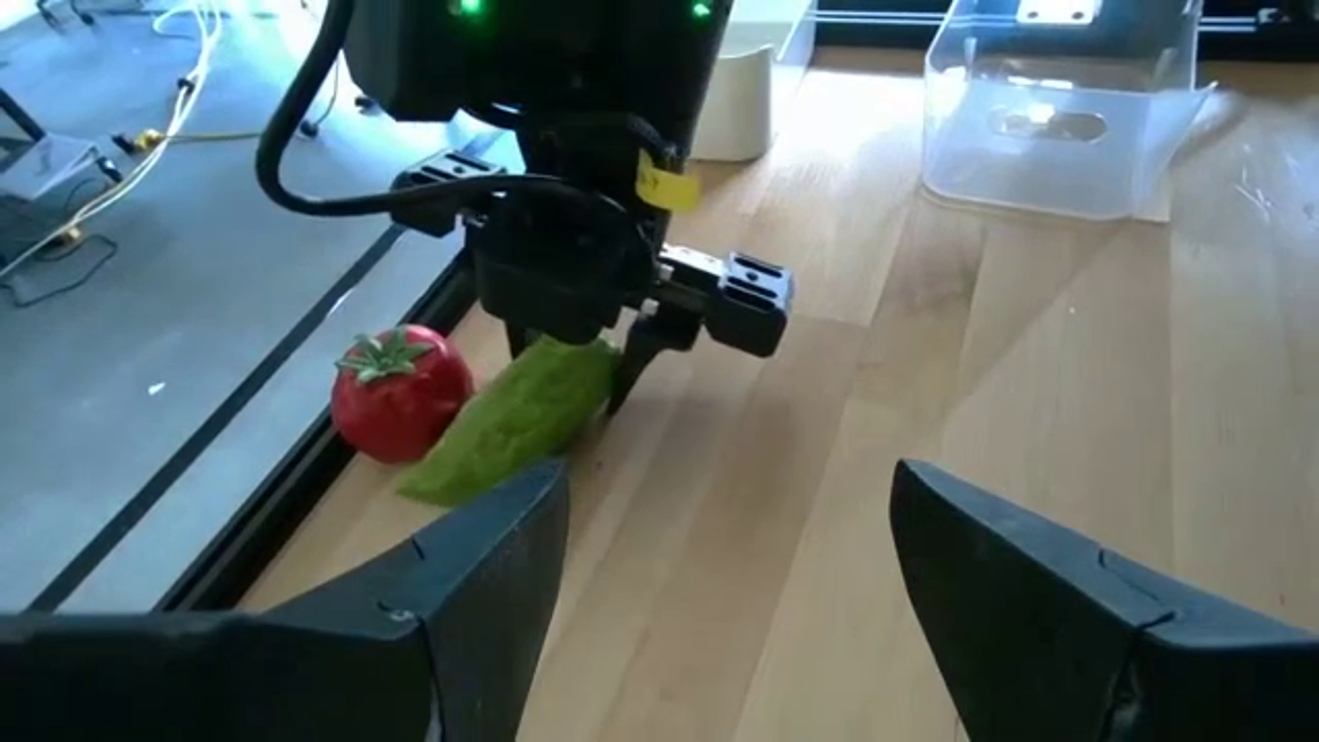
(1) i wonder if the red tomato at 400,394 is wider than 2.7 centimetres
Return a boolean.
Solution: True
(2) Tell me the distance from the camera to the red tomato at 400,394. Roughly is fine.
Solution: Around 31 centimetres
